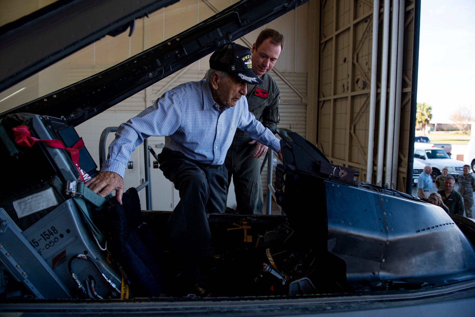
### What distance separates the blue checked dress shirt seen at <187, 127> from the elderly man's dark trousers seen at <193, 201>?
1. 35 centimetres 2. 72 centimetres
1

